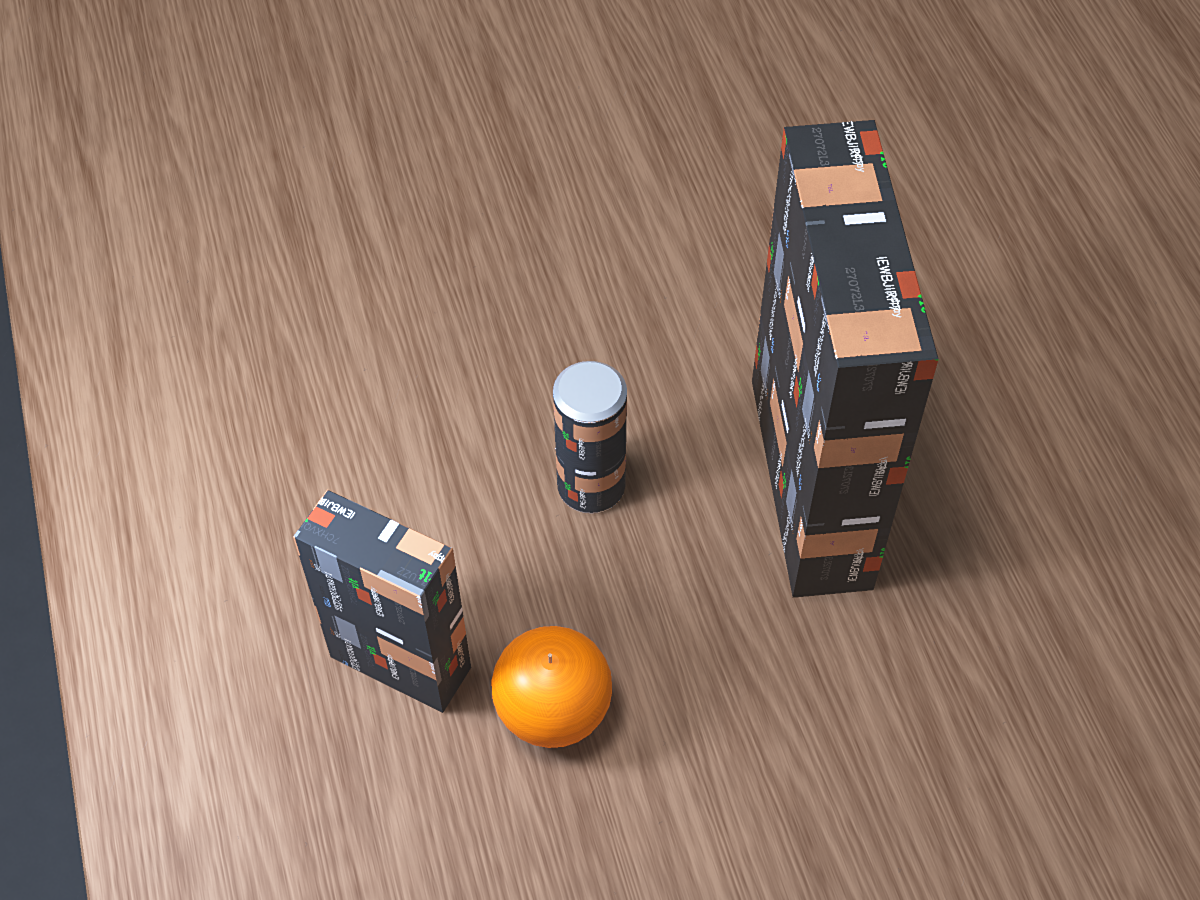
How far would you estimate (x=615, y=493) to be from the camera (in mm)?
1274

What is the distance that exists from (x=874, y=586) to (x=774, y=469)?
117 millimetres

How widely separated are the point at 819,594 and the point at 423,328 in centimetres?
40.0

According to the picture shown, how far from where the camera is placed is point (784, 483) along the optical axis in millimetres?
1237

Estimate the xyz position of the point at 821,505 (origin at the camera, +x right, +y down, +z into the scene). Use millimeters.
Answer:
(151, 38, 1137)

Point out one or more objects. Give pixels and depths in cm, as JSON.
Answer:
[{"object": "box", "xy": [385, 599], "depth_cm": 108.0}]

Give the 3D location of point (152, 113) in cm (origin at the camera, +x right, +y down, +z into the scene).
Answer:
(-40.9, -30.8, 152.3)

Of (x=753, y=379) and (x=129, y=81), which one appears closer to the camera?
(x=753, y=379)

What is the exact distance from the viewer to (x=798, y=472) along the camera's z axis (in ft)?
3.848

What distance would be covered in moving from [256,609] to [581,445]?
0.275 m

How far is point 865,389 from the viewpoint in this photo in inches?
40.34

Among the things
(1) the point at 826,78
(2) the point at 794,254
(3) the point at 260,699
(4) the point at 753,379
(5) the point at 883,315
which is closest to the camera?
(5) the point at 883,315

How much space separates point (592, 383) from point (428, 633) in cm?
22.2

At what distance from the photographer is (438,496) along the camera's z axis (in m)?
1.297

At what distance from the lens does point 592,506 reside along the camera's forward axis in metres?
1.275

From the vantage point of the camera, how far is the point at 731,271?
4.657ft

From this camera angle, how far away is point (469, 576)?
1.258m

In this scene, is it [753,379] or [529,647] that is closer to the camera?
[529,647]
